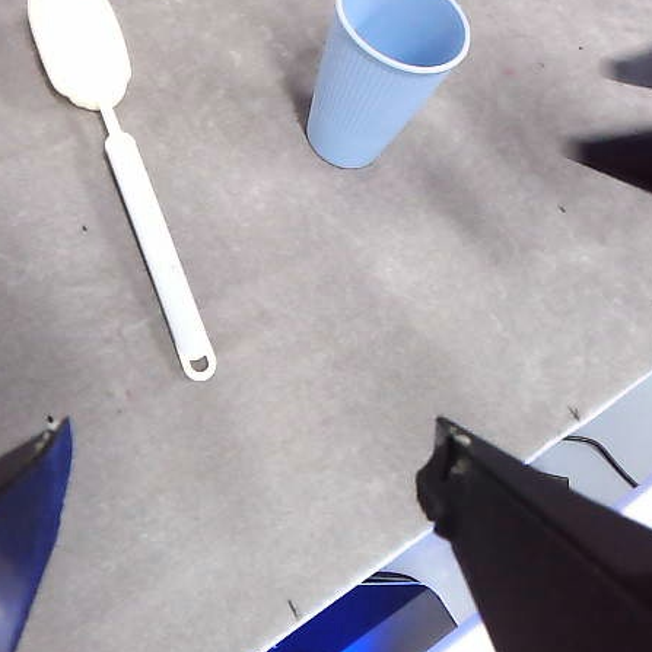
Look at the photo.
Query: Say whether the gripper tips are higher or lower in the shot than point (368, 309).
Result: lower
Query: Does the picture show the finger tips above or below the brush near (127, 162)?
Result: below
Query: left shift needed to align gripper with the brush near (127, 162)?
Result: yes
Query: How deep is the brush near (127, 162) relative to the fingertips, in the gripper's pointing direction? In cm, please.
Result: 30.0
